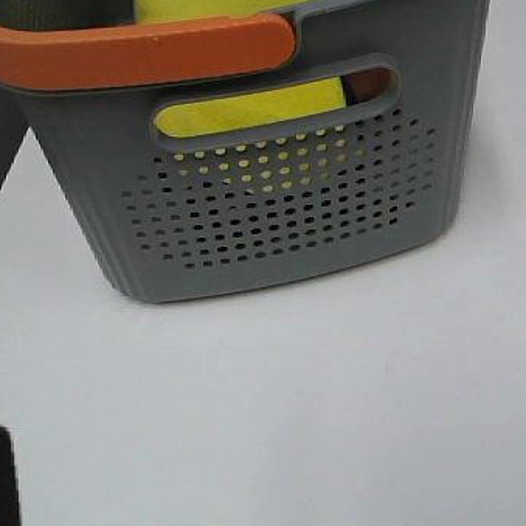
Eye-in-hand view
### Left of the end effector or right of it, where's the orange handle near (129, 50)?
left

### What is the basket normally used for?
Storing and carrying items

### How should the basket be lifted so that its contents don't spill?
Grip it firmly by its handle and keep it level as you lift.

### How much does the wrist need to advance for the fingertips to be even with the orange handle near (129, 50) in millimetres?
221 mm

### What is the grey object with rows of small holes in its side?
A plastic basket

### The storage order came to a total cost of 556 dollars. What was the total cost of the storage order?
556 dollars

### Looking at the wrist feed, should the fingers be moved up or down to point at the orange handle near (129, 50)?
up

